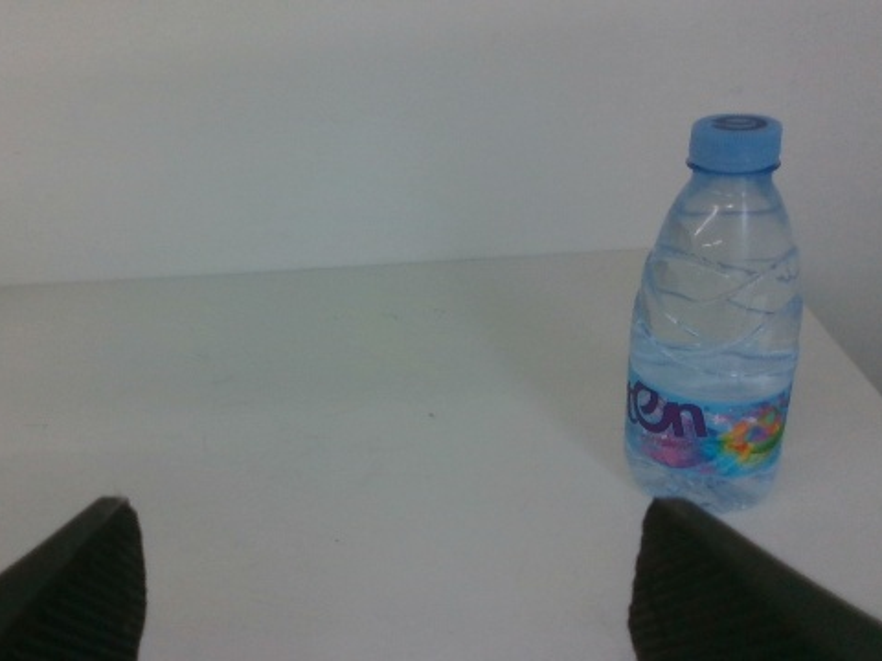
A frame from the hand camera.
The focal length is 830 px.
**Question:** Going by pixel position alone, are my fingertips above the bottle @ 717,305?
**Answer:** No.

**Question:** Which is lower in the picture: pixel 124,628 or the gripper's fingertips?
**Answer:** Pixel 124,628 is lower in the picture.

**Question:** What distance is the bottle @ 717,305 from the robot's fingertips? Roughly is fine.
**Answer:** Looks like 24 centimeters.

